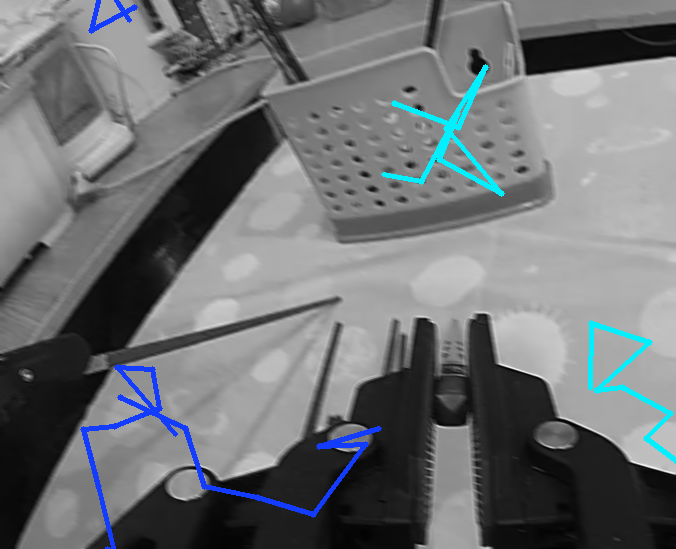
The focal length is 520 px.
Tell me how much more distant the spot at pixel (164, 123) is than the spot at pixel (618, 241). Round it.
roughly 40 cm
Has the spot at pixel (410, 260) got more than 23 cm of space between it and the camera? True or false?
true
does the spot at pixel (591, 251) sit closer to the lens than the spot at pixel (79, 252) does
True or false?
true
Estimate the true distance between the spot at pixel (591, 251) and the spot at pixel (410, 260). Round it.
roughly 14 cm
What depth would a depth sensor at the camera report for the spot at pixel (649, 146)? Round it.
roughly 36 cm
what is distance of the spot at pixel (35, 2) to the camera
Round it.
roughly 74 cm
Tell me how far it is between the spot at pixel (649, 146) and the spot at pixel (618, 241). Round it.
roughly 11 cm
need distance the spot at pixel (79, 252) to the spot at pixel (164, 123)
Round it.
roughly 28 cm
